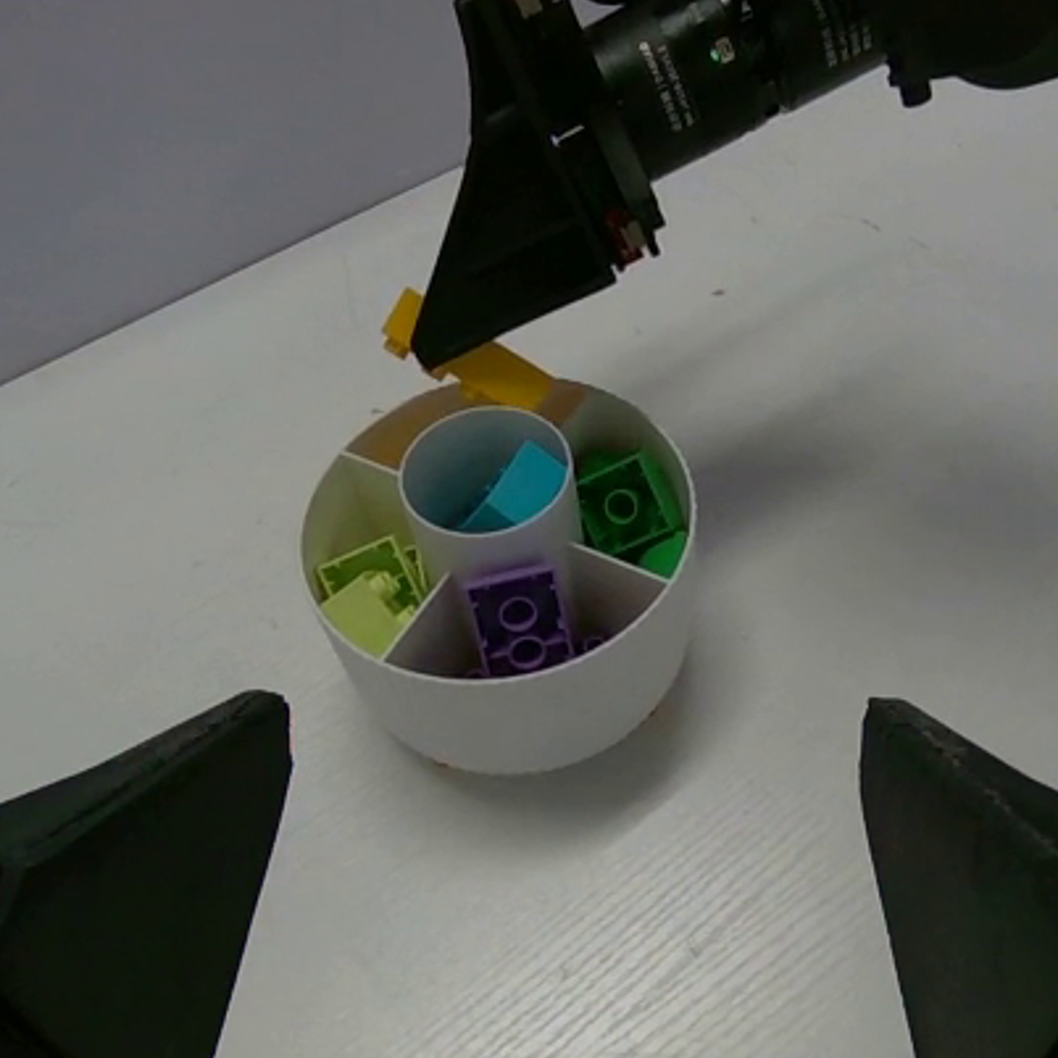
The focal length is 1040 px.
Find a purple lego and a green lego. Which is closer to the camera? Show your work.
Purple lego: pixel (517, 614), depth ≈ 36.4 cm
Green lego: pixel (630, 509), depth ≈ 41.0 cm
Comparison: 36.4 < 41.0
Answer: purple lego
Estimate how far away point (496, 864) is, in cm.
40.5
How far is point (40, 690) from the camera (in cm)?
46.8
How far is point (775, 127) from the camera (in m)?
0.696
